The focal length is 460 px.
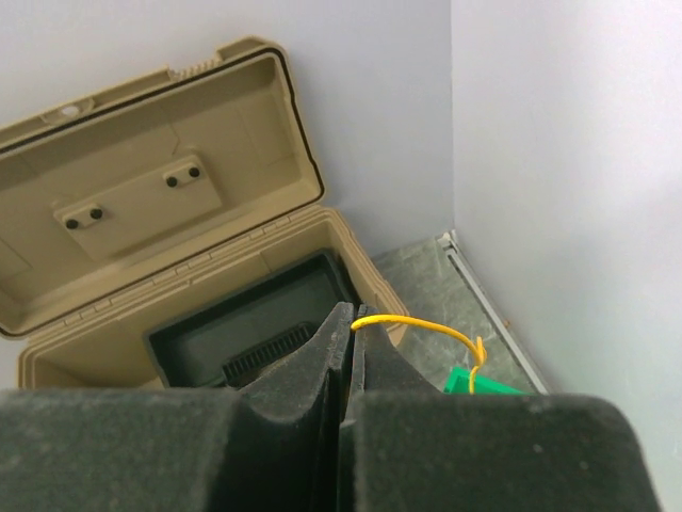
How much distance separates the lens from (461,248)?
81.4 cm

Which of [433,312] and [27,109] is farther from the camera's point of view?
[433,312]

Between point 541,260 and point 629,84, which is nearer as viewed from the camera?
point 629,84

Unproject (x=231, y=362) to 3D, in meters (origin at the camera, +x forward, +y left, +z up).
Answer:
(0.654, 0.150, -0.147)

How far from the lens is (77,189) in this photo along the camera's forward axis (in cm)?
55.0

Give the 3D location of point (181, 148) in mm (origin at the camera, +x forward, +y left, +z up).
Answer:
(568, 190, 129)

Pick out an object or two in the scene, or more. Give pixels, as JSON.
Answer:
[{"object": "yellow cable", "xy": [426, 325]}]

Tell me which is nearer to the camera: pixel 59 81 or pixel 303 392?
pixel 303 392

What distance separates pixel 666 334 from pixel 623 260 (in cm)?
7.1

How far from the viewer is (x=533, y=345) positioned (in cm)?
66.1

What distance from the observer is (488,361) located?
654 millimetres

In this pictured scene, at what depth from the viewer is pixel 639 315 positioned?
402 millimetres

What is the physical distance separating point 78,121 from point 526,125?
45.7cm

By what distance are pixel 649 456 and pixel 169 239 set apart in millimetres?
628

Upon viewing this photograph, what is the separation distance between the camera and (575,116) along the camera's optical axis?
39.1 centimetres

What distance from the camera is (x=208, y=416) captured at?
0.108 feet

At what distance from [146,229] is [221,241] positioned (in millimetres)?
94

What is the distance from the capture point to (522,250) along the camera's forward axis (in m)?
0.586
